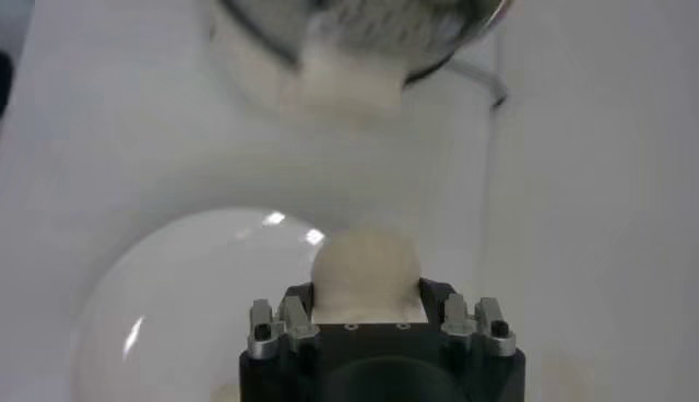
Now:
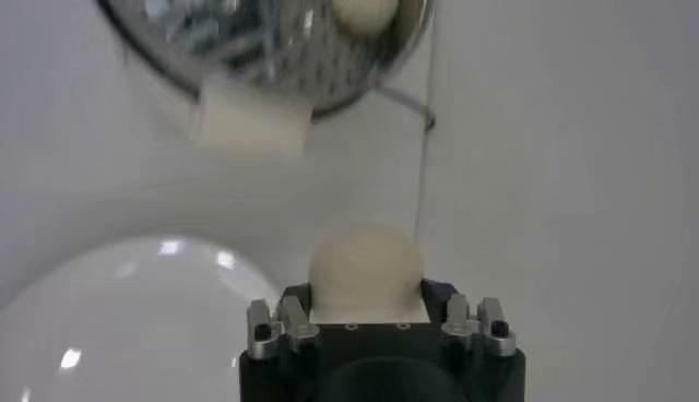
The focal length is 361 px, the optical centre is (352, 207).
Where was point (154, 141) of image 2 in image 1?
[237, 113]
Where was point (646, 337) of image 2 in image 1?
out of view
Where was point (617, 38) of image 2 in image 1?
out of view
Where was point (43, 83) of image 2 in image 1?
[139, 58]
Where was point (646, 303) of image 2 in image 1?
out of view
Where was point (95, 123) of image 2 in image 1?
[184, 96]
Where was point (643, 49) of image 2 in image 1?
out of view
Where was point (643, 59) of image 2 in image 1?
out of view
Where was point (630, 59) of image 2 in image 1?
out of view
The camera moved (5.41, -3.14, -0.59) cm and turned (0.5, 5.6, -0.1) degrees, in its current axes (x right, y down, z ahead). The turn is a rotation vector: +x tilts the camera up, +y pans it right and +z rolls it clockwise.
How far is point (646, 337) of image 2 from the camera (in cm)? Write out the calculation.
In image 1: out of view, so can't triangulate
Depth ≈ 81.5 cm
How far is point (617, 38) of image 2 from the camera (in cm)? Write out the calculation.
In image 1: out of view, so can't triangulate
Depth ≈ 79.2 cm
